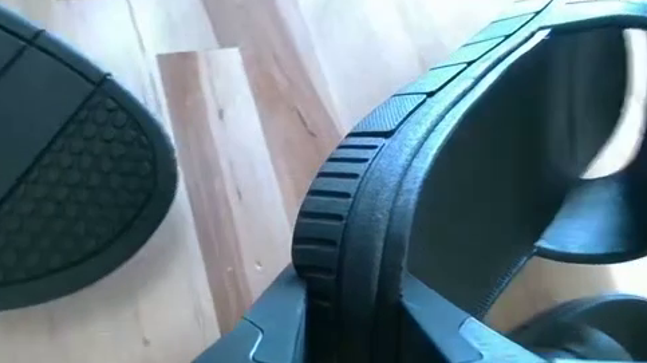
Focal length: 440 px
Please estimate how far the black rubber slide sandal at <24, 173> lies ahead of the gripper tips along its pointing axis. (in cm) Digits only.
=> 4.6
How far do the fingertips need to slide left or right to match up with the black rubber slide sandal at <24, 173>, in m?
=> left: 0.106
